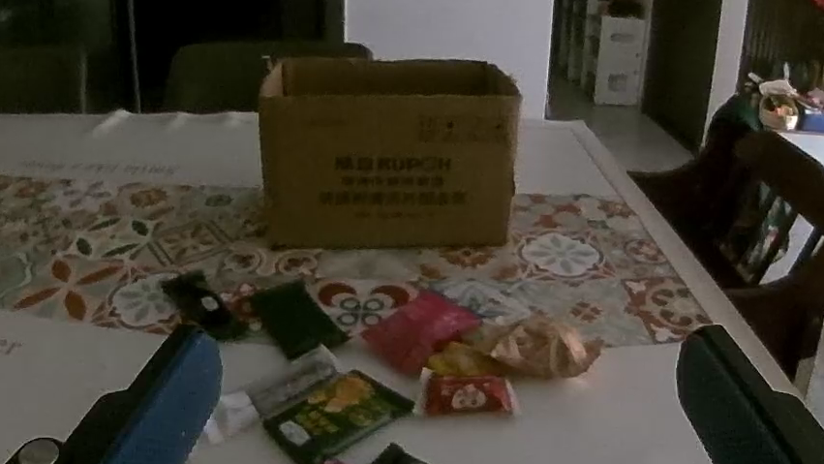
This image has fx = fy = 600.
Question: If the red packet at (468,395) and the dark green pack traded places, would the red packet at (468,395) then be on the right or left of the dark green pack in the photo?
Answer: left

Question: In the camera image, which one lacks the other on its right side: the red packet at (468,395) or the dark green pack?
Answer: the red packet

